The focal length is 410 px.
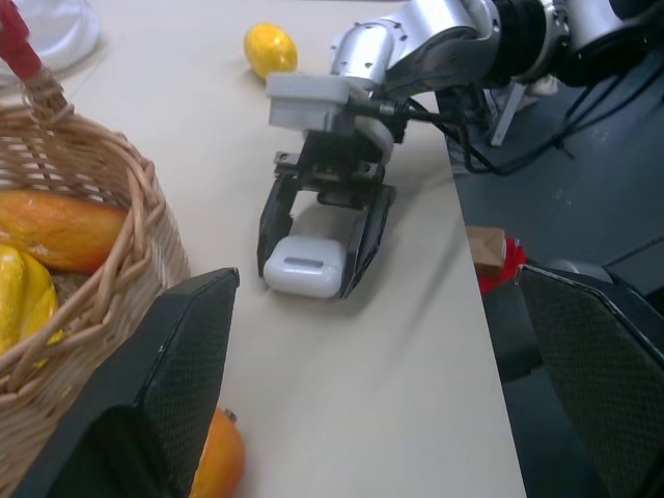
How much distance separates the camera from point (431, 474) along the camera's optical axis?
211 mm

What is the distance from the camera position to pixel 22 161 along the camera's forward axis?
0.255 meters

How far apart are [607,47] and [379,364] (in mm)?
265

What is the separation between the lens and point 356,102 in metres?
0.239

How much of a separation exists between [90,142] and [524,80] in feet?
1.006

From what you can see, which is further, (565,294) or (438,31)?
(438,31)

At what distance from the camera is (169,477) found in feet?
0.203

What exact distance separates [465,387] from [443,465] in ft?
0.154

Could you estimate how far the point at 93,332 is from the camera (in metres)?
0.151

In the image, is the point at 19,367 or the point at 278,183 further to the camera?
the point at 278,183

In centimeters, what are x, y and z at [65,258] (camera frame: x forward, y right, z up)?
(25.8, -16.9, -0.6)

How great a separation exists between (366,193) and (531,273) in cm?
18.9

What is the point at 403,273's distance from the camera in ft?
0.959

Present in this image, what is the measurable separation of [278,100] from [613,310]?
210 mm

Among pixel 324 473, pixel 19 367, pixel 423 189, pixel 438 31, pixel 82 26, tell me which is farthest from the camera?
pixel 82 26

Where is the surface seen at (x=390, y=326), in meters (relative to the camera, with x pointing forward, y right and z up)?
(0.265, 0.039, -0.049)

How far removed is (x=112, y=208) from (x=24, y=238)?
0.177ft

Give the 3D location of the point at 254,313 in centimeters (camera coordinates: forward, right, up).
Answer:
(26.7, -5.0, -4.2)

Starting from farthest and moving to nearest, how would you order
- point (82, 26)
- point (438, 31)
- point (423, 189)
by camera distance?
point (82, 26), point (423, 189), point (438, 31)

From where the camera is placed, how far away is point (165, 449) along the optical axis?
6.0cm

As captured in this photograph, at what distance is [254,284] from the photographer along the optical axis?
28.2 cm

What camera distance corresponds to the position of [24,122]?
237 millimetres

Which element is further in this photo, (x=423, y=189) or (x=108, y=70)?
(x=108, y=70)
